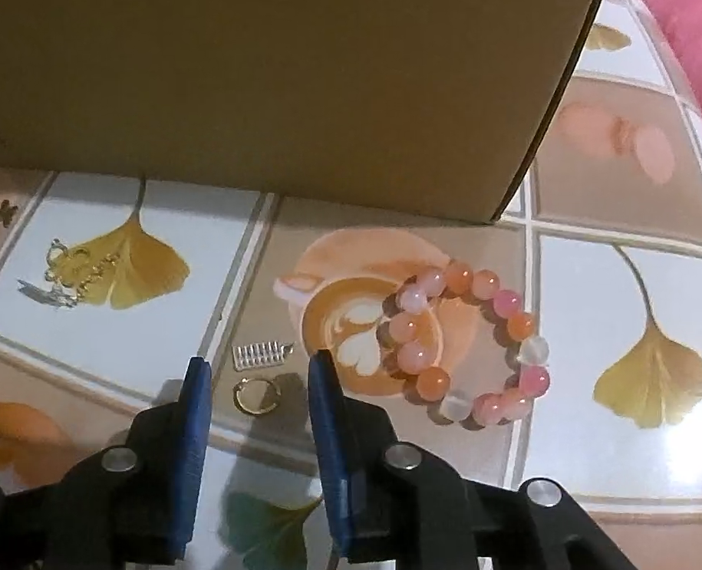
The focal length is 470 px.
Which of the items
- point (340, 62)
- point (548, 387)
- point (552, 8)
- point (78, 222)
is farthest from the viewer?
point (78, 222)

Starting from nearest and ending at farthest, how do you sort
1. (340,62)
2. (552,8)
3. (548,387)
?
1. (552,8)
2. (340,62)
3. (548,387)

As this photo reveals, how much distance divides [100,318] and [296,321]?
6.5 centimetres

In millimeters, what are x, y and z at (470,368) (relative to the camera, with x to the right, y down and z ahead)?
(37, 25, 139)

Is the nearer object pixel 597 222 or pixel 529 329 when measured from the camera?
pixel 529 329

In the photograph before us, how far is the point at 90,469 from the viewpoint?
70mm

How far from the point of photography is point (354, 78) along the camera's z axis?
0.12 m

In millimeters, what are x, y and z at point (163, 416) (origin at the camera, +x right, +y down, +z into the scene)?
(-39, 28, 92)

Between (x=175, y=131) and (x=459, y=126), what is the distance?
9.0cm

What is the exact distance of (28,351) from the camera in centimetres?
13.0

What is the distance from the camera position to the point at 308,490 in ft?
0.40

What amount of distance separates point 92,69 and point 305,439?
0.13m

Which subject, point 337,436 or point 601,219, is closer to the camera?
point 337,436

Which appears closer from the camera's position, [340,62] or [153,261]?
[340,62]

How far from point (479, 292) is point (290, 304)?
0.06 meters

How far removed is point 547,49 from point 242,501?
14.2 centimetres

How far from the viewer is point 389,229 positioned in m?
0.17

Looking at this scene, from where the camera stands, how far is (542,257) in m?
0.16

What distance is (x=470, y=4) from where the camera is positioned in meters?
0.09

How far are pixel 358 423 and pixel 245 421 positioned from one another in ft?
0.15

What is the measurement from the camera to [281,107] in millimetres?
130

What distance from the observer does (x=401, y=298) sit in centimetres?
14.5

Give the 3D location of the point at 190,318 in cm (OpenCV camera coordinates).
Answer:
(-5.0, 1.1, 14.3)
